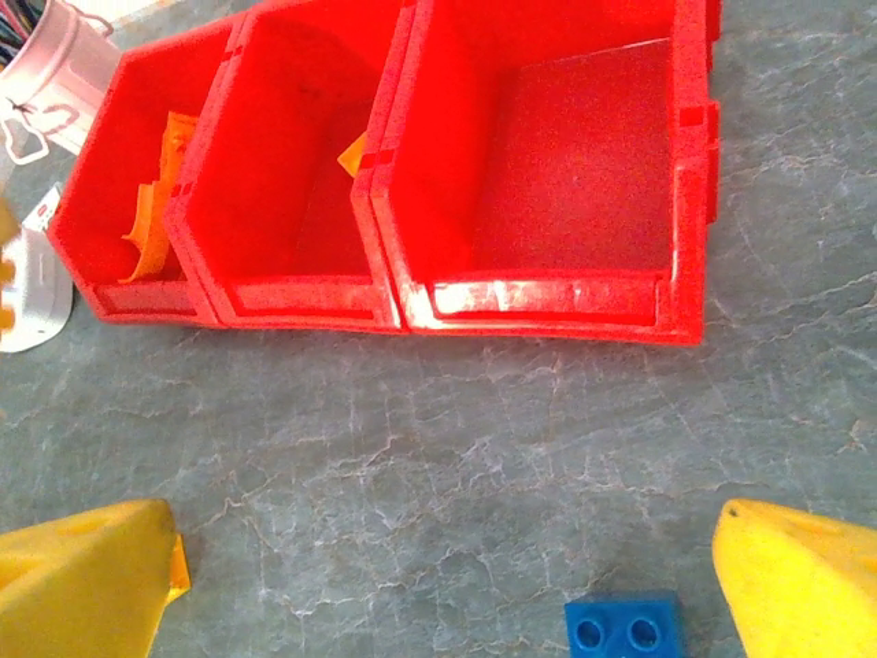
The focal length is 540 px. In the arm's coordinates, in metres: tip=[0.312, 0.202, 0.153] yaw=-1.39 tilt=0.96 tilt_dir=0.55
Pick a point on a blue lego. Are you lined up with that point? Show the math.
Blue lego: pixel (637, 624)
Where the gripper would land if it went straight down: (607, 543)
Error right in the picture ≈ 0.014 m
Error up in the picture ≈ -0.023 m
Picture right, in the arm's axes = (cos(yaw), sin(yaw)) = (cos(-1.39), sin(-1.39)) = (0.180, -0.984)
Picture up, in the arm's axes = (-sin(yaw), cos(yaw)) = (0.984, 0.180)
Move = error right × picture right + error up × picture up = 0.014 × (0.180, -0.984) + (-0.023) × (0.984, 0.180) = (-0.020, -0.018) m
New position = tip + move = (0.312, 0.202) + (-0.020, -0.018) = (0.292, 0.184) m
Distance to move = √((-0.020)² + (-0.018)²) = 0.027 m
Lined up (within 0.02 m)? 0.027 ≥ 0.02, so no
